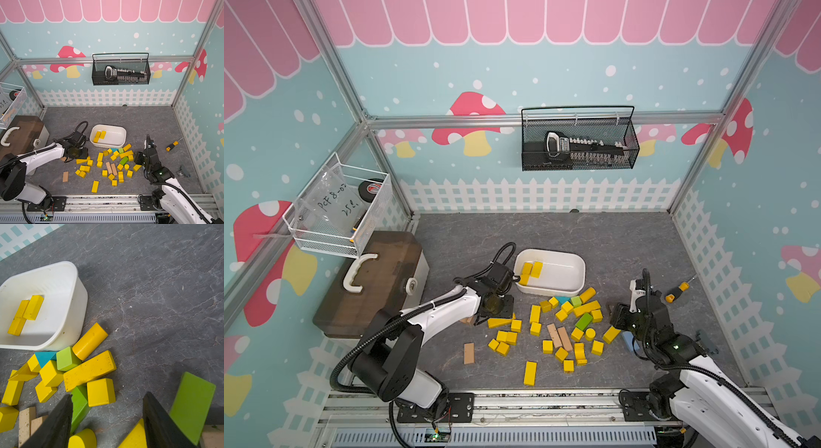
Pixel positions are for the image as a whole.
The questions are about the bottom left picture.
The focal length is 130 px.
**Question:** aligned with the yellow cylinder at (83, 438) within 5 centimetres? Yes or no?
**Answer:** no

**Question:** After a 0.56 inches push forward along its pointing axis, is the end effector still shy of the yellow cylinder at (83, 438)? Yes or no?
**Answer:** yes

